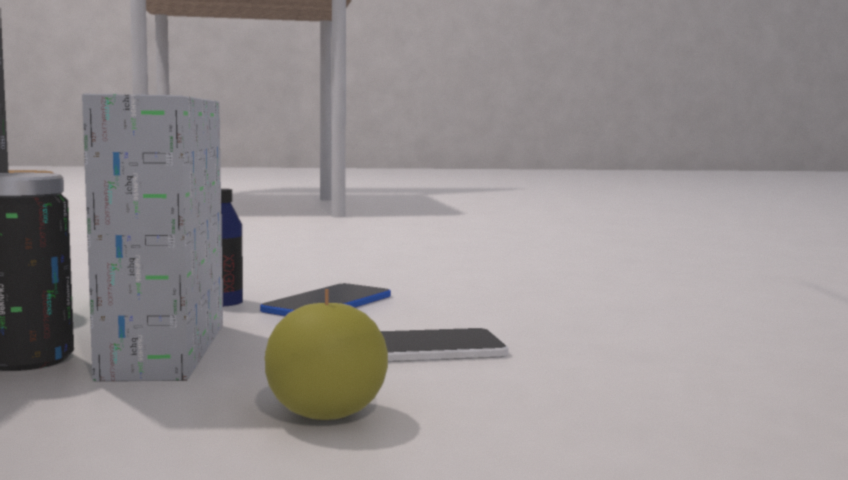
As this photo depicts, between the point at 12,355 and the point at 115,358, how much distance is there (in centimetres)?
8.5

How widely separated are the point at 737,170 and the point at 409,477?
3755 millimetres

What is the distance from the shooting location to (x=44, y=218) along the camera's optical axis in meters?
0.650

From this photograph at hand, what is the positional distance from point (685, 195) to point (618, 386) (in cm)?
191.8

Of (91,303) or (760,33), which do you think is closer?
(91,303)

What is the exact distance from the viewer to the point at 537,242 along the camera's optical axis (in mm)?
1423

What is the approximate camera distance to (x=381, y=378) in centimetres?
55.4

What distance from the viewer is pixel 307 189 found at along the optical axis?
2.446 m

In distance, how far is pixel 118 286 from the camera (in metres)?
0.626

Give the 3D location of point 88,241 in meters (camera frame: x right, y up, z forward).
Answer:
(-0.241, -0.001, 0.620)

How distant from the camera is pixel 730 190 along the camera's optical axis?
2.675 m

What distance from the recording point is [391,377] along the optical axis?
2.155ft

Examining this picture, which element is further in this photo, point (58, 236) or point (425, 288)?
point (425, 288)

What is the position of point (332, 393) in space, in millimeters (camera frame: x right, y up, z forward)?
(-56, -94, 531)

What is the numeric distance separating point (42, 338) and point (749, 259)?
99.0 centimetres

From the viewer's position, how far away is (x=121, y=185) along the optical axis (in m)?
0.617

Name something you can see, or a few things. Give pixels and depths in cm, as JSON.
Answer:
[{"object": "phone", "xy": [336, 295], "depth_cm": 92.2}]

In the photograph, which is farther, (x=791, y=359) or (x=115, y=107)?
(x=791, y=359)
